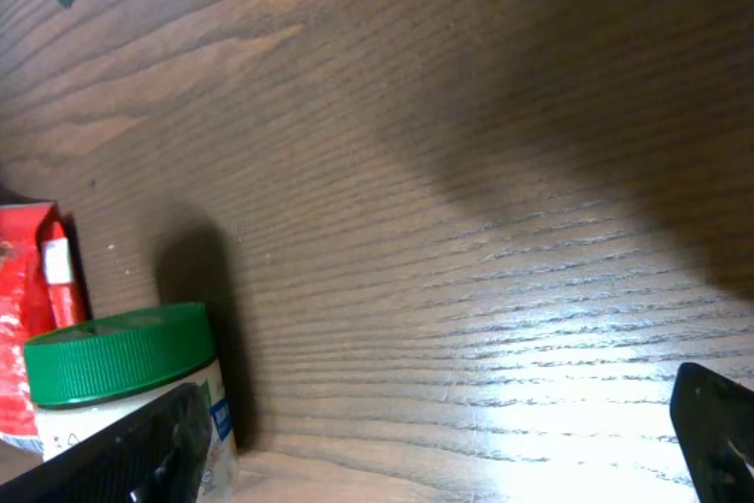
Determine how far the end effector tips are from the jar. Report lengths in cm. A rough figure will do. Tell me briefly.

The gap between the jaw tips and the jar is about 14 cm.

